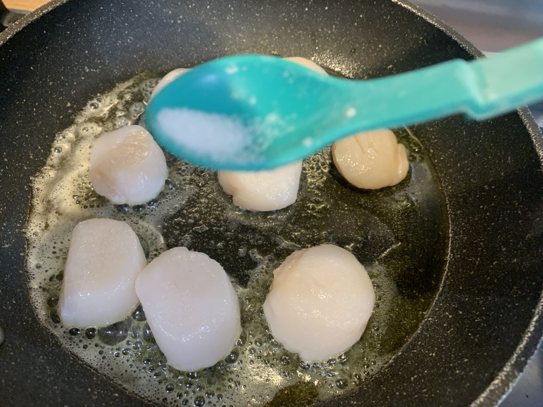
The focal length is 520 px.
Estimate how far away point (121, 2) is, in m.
0.250
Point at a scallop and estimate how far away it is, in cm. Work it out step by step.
Pixel: (190, 308)
Endpoints: (167, 251), (212, 364)
Size in the image = √((212 − 167)² + (364 − 251)²) = 122 px
Real size ≈ 4.6 cm
Distance = focal length × real size / size in the image = 520 × 4.6 / 122 = 19.6 cm
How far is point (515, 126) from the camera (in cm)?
21.5
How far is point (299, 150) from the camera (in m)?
0.141
